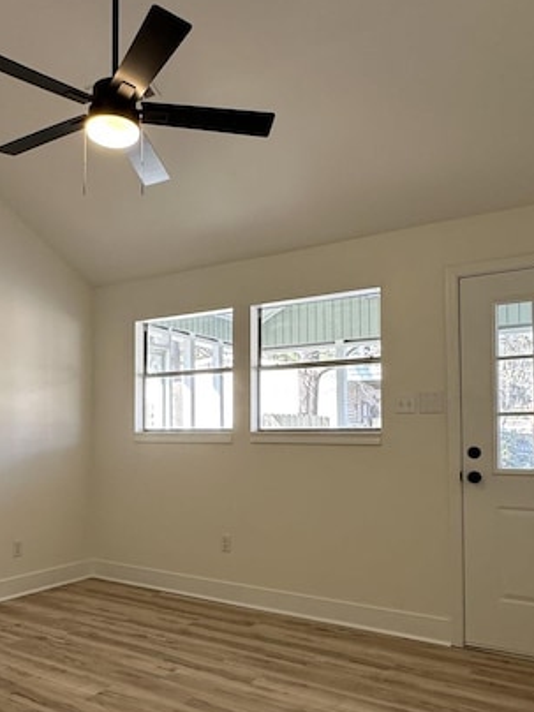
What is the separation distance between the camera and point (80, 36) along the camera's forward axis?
3385mm

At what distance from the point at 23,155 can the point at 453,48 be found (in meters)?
2.61

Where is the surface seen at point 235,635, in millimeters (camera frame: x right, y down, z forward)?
(-197, 1678, 3779)

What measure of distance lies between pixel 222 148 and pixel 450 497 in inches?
94.7

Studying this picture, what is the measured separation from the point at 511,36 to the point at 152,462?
3.49m

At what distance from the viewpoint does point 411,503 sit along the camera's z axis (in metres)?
4.00

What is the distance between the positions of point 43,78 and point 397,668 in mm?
3151

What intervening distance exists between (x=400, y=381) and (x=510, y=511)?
955 mm

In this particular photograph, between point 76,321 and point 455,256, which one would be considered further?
point 76,321

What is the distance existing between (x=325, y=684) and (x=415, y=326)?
6.97ft

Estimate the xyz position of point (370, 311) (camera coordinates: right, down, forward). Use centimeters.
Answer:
(65, -27, 443)

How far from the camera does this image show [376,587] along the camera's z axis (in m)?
4.03

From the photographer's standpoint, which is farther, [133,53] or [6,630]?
[6,630]

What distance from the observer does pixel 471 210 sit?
13.3 ft

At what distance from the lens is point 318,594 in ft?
13.8

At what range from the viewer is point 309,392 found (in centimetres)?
456

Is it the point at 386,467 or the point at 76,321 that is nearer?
the point at 386,467

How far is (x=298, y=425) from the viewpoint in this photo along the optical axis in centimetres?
457

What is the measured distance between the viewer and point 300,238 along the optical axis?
14.8 ft

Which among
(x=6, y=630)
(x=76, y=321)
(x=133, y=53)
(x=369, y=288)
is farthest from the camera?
(x=76, y=321)

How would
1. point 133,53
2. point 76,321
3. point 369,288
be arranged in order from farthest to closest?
1. point 76,321
2. point 369,288
3. point 133,53

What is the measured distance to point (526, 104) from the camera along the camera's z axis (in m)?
3.42

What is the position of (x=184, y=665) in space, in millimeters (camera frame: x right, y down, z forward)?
(-434, 1614, 3239)
